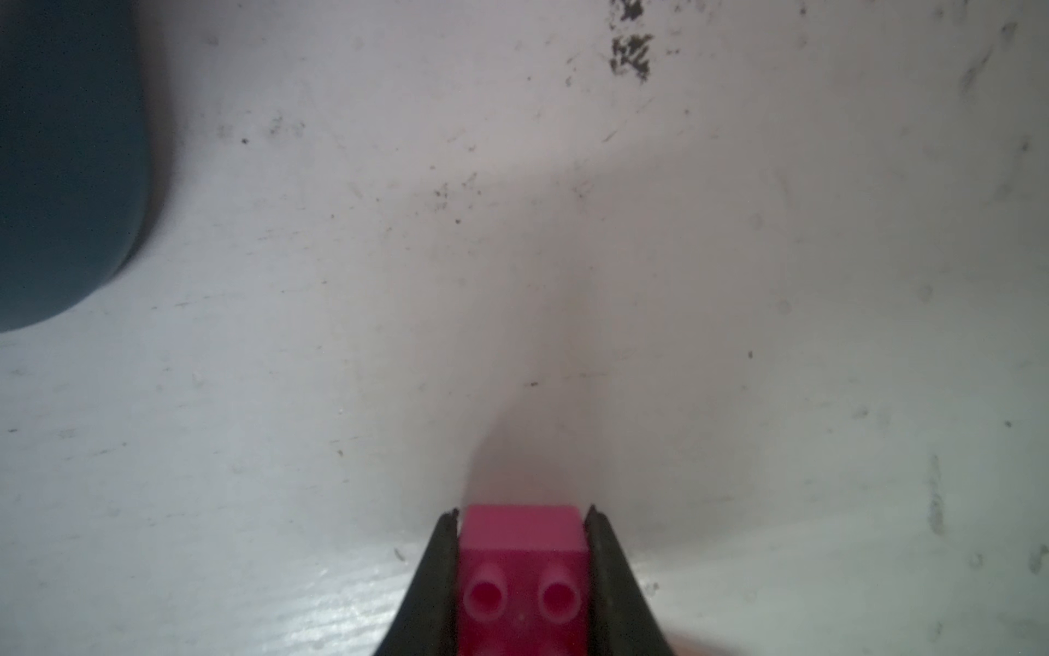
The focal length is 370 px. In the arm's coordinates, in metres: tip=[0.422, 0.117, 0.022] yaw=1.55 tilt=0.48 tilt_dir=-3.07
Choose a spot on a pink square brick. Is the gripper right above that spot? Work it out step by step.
Pink square brick: pixel (522, 586)
Where the gripper would land: (519, 532)
Offset right in the image ~ 0.001 m
Offset up in the image ~ -0.002 m
Image right, in the arm's axes = (cos(yaw), sin(yaw)) = (cos(1.55), sin(1.55)) = (0.021, 1.000)
Image up, in the arm's axes = (-sin(yaw), cos(yaw)) = (-1.000, 0.021)
Move = offset right * image right + offset up * image up = 0.001 * (0.021, 1.000) + (-0.002) * (-1.000, 0.021) = (0.002, 0.001) m
Goal = tip + move = (0.422, 0.117) + (0.002, 0.001) = (0.424, 0.118) m
Distance to move = sqrt(0.002**2 + 0.001**2) = 0.002 m
Lined up (within 0.02 m)? 0.002 < 0.02, so yes
